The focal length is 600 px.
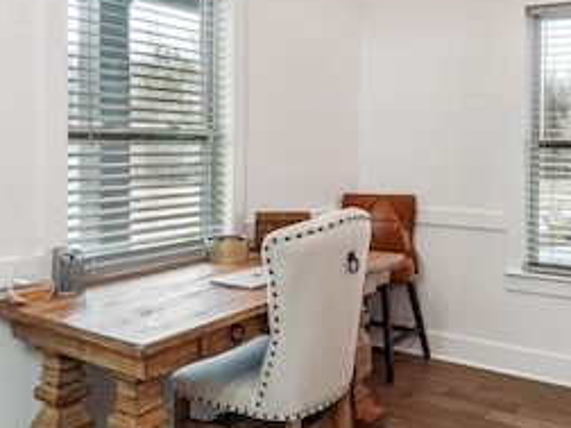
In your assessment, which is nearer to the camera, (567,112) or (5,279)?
(5,279)

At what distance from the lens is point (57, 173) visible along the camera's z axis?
2.32 metres

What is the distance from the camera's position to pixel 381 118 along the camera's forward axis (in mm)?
3807

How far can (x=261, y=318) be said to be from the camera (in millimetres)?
2227

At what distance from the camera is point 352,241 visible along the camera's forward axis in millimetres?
2144

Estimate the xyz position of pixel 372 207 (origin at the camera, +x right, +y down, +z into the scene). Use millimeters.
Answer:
(563, -60, 3711)

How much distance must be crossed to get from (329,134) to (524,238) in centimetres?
130

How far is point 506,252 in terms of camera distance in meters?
3.41

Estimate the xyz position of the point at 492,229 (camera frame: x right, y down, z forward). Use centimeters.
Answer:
(123, 8, 344)

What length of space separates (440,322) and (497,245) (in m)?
0.61

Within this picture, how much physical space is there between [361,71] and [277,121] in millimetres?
915

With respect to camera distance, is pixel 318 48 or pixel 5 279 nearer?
pixel 5 279

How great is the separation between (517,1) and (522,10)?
0.06m

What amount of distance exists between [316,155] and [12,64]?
180 cm

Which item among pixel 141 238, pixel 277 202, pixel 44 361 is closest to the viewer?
pixel 44 361

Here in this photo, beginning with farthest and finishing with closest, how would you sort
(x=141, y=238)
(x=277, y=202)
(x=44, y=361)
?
(x=277, y=202), (x=141, y=238), (x=44, y=361)

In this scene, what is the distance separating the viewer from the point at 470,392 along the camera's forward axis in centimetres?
322

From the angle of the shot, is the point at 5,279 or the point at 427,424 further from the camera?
the point at 427,424

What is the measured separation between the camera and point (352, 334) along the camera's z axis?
2276 mm

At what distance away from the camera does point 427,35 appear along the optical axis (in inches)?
140

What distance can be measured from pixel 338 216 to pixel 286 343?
448 millimetres

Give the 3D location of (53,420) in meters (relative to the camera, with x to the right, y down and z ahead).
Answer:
(-0.73, 0.64, 2.19)

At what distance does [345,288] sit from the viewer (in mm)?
2179
